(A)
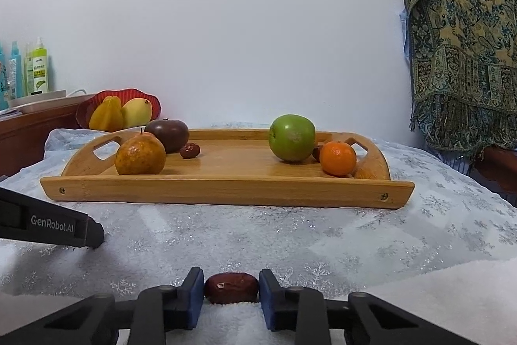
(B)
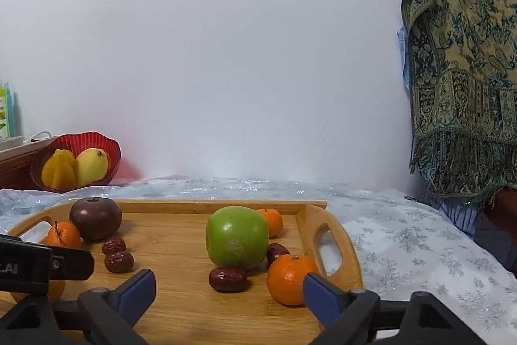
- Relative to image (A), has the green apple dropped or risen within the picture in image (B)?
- dropped
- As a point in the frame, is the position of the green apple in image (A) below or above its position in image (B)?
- above
